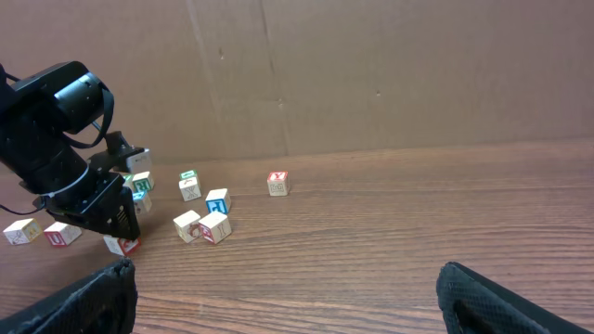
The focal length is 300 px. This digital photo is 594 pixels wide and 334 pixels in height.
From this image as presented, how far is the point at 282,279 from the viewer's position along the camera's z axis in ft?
1.115

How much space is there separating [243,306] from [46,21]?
752mm

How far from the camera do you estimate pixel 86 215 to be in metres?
0.351

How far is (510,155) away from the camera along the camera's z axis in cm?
51.4

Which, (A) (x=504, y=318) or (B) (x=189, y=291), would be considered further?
(B) (x=189, y=291)

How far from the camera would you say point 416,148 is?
0.594 meters

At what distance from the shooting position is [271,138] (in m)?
0.656

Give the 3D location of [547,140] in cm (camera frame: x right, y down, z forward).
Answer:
(46.0, -4.6, 54.3)

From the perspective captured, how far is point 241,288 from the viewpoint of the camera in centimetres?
33.8

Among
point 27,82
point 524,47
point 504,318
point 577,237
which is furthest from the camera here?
point 524,47

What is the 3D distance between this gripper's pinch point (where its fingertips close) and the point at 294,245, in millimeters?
302

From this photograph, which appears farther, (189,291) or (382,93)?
(382,93)

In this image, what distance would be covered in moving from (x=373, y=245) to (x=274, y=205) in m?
0.179

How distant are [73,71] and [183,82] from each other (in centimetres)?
31.1

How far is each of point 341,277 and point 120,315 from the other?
0.278 meters

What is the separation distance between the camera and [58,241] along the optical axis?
46.7 cm

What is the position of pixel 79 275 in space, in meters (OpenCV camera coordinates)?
(-0.290, 0.148, 0.402)

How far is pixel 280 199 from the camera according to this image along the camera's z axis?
1.636ft

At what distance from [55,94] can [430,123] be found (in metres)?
0.578

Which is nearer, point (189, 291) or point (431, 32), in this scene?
point (189, 291)

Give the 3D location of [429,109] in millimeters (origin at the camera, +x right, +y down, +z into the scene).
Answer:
(255, -105, 567)

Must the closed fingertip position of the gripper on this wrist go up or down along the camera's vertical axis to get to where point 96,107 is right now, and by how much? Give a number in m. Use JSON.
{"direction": "up", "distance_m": 0.104}

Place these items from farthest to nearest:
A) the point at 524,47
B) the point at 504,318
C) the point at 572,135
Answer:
1. the point at 572,135
2. the point at 524,47
3. the point at 504,318

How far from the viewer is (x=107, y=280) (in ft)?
0.258

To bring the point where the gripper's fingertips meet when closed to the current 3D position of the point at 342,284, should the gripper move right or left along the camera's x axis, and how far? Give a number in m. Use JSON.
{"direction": "right", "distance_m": 0.051}

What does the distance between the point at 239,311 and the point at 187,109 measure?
486 millimetres

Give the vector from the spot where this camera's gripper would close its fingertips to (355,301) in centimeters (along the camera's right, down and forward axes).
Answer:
(6.1, 10.1, 20.5)
